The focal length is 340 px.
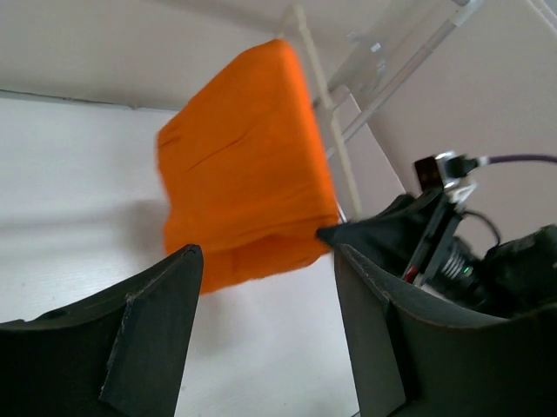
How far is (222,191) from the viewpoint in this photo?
430mm

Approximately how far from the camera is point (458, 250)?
1.092 ft

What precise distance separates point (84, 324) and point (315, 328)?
66.8 cm

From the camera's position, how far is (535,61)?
63.8cm

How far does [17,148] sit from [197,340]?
0.43 metres

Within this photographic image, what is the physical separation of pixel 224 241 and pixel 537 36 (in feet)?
2.27

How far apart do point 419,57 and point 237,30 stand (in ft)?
1.12

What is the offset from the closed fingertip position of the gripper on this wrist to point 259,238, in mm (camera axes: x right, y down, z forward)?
(-20, 14, 267)

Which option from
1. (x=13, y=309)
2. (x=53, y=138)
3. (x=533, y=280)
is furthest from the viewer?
(x=53, y=138)

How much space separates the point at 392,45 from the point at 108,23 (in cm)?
64.1

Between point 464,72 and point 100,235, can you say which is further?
point 464,72

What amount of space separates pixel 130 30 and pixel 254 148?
0.36m

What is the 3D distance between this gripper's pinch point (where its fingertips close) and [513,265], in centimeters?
26.9

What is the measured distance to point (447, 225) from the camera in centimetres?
31.8

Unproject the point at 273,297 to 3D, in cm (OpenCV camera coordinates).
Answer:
(-1.4, 16.5, 66.9)

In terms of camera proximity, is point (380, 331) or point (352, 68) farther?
point (352, 68)

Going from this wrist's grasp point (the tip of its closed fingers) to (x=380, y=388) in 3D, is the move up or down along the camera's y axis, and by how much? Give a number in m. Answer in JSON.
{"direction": "down", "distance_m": 0.026}

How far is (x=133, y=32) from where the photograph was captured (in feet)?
1.90

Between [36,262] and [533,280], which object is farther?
[36,262]

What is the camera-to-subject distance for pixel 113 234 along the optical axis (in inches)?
22.15

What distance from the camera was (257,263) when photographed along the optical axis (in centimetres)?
44.4

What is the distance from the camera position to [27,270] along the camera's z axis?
0.47m

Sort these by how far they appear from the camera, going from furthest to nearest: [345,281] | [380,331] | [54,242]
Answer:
[54,242], [345,281], [380,331]

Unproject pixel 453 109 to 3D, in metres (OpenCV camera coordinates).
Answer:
(0.386, -0.232, 0.755)

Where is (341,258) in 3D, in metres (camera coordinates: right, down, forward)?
(0.024, 0.018, 0.133)

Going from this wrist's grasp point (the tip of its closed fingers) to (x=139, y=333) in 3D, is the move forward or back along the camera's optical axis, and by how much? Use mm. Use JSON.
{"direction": "back", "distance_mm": 67}

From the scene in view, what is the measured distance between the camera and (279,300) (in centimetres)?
67.5
